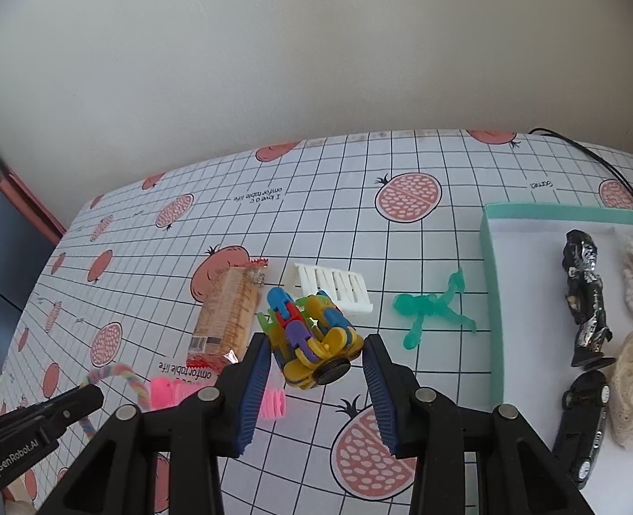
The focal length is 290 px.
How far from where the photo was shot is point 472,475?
111mm

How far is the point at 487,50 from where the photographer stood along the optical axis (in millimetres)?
250

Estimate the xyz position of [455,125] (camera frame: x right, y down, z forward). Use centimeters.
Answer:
(20.7, -19.8, 35.7)

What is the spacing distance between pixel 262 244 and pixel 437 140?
231mm

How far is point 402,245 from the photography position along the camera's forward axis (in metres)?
0.224

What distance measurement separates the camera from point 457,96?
32.0 centimetres

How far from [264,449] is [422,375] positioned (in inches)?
4.59

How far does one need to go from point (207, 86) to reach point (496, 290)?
497 mm

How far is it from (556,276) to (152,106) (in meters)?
0.667

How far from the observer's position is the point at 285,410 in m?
0.172

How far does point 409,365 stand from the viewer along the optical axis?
168 millimetres

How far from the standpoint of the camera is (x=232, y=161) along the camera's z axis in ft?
1.321

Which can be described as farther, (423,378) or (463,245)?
(463,245)

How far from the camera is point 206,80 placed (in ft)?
1.283

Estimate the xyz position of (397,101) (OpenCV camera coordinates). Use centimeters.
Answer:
(11.8, -22.7, 35.9)

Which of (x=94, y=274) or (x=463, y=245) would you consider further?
(x=94, y=274)

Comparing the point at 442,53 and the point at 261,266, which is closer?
the point at 261,266

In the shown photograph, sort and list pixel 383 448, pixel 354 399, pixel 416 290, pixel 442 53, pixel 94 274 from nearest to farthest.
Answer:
pixel 383 448 < pixel 354 399 < pixel 416 290 < pixel 442 53 < pixel 94 274

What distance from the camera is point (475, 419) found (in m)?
0.067

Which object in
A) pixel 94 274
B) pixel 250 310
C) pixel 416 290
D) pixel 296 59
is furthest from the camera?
pixel 94 274

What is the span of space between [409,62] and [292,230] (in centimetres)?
28.3

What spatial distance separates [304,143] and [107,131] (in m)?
0.550

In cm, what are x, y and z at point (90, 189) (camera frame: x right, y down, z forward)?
(-77.5, -23.9, 73.3)
